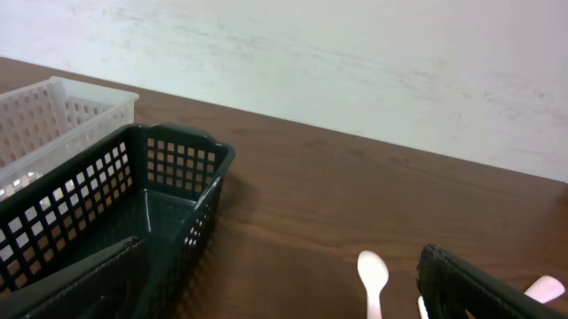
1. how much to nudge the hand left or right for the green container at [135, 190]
left 0.18 meters
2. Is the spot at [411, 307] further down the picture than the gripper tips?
yes
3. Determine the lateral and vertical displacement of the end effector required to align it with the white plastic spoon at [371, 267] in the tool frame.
right 0.10 meters, down 0.17 meters
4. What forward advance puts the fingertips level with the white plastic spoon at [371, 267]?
0.17 meters
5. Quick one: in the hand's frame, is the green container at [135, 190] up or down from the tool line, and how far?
down 0.11 meters
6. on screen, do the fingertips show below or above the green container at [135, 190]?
below
